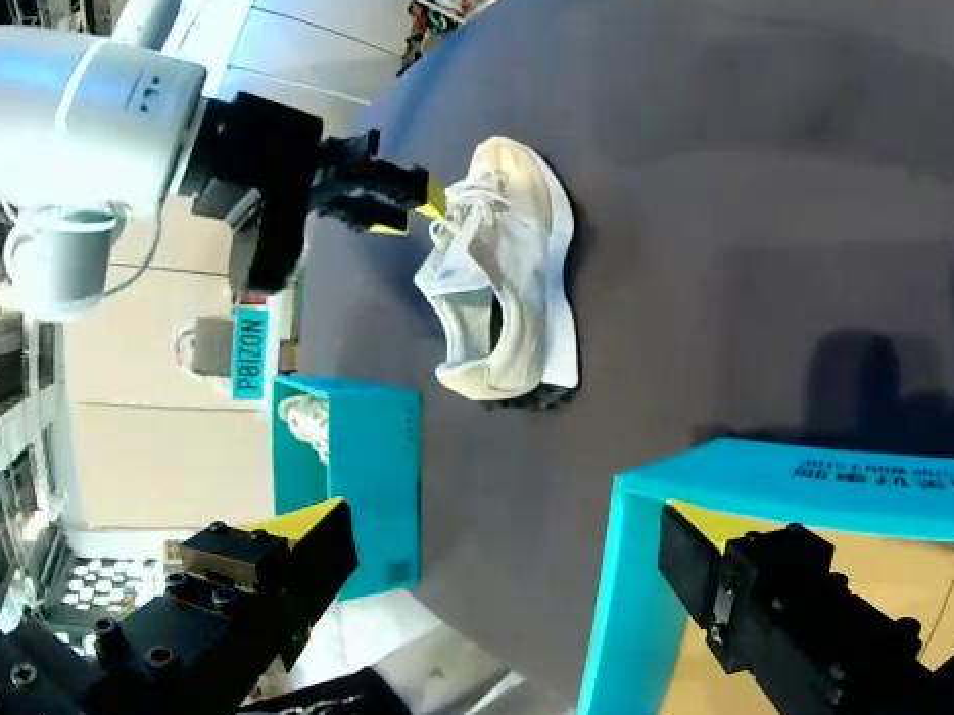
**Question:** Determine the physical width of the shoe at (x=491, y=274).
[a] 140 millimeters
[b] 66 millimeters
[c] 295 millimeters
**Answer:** [a]

